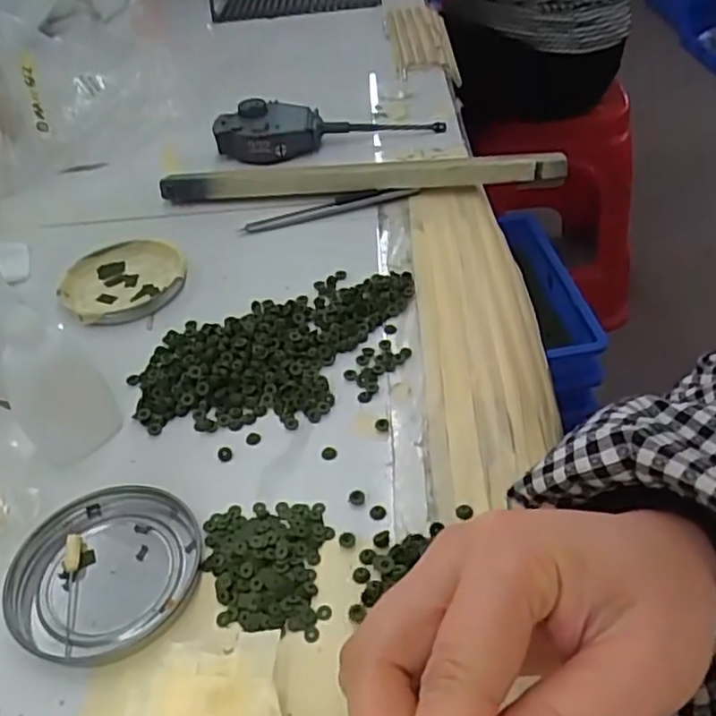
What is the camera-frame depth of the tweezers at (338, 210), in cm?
50.0
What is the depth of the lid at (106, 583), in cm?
29.2
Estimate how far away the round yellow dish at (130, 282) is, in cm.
45.2
